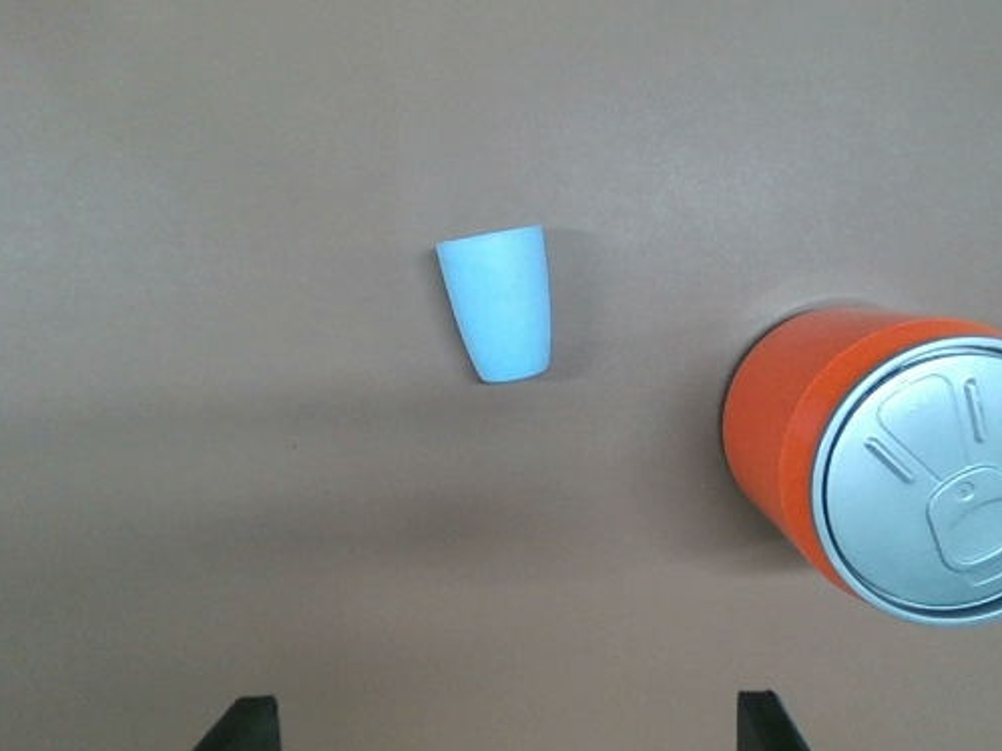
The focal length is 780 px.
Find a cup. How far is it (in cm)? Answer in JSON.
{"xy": [496, 272], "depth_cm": 53.2}
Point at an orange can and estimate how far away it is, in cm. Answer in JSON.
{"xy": [928, 456], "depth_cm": 42.4}
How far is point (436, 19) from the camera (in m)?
0.572
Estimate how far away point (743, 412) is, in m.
0.553
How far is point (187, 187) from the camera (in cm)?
59.6
